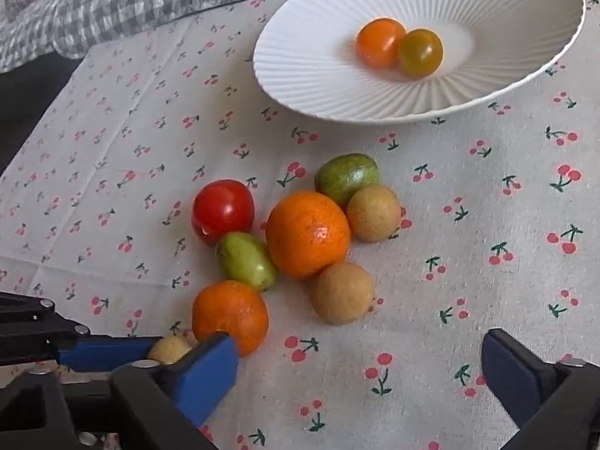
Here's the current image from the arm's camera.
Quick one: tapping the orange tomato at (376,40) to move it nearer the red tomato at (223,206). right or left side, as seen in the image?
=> right
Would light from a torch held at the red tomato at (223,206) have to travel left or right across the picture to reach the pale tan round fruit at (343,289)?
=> right
